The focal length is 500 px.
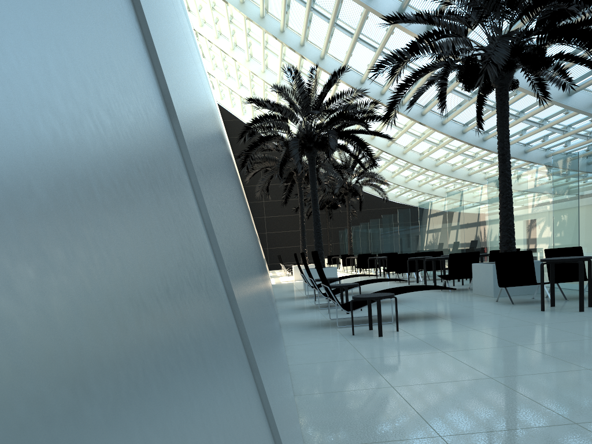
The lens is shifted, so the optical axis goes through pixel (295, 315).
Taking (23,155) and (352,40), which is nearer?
(23,155)

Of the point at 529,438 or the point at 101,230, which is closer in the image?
the point at 101,230

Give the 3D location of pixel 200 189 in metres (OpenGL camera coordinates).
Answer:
(-0.26, 0.34, -1.37)

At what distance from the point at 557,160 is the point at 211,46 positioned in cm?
2526

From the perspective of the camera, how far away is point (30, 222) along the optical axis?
0.32 m

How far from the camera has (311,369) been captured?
490 centimetres

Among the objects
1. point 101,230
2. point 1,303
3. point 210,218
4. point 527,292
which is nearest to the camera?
point 1,303

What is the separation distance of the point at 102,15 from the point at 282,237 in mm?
39624

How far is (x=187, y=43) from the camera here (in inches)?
181

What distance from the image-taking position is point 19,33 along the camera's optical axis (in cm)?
40

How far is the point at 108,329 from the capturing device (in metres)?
0.40

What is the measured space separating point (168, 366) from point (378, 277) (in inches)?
752

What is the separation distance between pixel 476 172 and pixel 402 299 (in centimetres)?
1906

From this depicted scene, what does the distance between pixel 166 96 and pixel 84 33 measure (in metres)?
0.75

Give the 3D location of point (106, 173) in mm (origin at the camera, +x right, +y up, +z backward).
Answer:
(-202, 152, -538)

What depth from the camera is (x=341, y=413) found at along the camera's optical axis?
3.52 meters

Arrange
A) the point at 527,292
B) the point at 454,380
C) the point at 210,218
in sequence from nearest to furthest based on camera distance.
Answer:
the point at 210,218 < the point at 454,380 < the point at 527,292

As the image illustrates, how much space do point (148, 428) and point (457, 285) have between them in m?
13.4

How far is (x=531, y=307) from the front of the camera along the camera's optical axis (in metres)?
8.07

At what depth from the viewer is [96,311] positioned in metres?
0.38

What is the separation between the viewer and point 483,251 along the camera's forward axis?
1410 centimetres

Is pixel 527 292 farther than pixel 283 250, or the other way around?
pixel 283 250

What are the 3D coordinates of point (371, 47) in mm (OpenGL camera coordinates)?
(2690, 9559, -17970)
